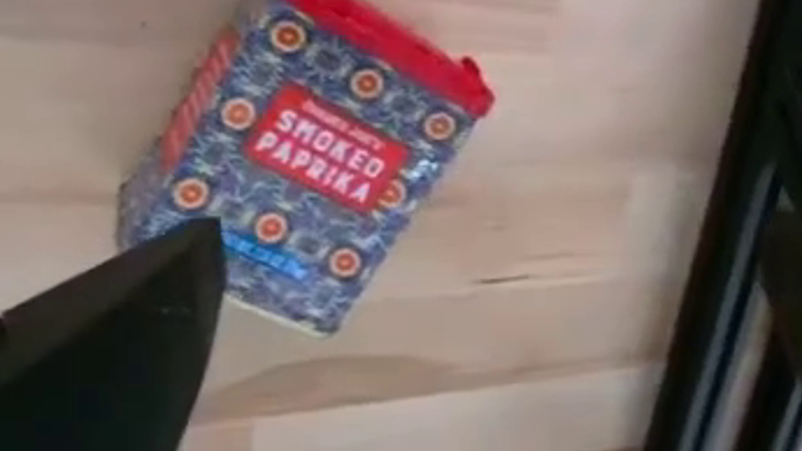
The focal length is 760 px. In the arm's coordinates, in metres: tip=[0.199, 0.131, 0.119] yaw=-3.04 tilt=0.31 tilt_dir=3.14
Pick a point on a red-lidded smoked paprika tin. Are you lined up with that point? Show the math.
Red-lidded smoked paprika tin: pixel (310, 145)
Spot straight below the gripper: (378, 75)
Error right in the picture ≈ -0.017 m
Error up in the picture ≈ -0.016 m
Picture right, in the arm's axes = (cos(yaw), sin(yaw)) = (cos(-3.04), sin(-3.04)) = (-0.995, -0.101)
Picture up, in the arm's axes = (-sin(yaw), cos(yaw)) = (0.101, -0.995)
Move = error right · picture right + error up · picture up = -0.017 · (-0.995, -0.101) + (-0.016) · (0.101, -0.995) = (0.015, 0.018) m
Goal = tip + move = (0.199, 0.131) + (0.015, 0.018) = (0.214, 0.149) m
Length of the move = √(0.015² + 0.018²) = 0.023 m
Lined up (within 0.02 m)? 0.023 ≥ 0.02, so no
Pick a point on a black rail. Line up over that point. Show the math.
Black rail: pixel (793, 63)
Spot straight below the gripper: (378, 75)
Error right in the picture ≈ 0.150 m
Error up in the picture ≈ -0.019 m
Picture right, in the arm's axes = (cos(yaw), sin(yaw)) = (cos(-3.04), sin(-3.04)) = (-0.995, -0.101)
Picture up, in the arm's axes = (-sin(yaw), cos(yaw)) = (0.101, -0.995)
Move = error right · picture right + error up · picture up = 0.150 · (-0.995, -0.101) + (-0.019) · (0.101, -0.995) = (-0.151, 0.004) m
Goal = tip + move = (0.199, 0.131) + (-0.151, 0.004) = (0.048, 0.135) m
Length of the move = √((-0.151)² + 0.004²) = 0.151 m
Lined up to begin with (within 0.02 m)? 0.151 ≥ 0.02, so no
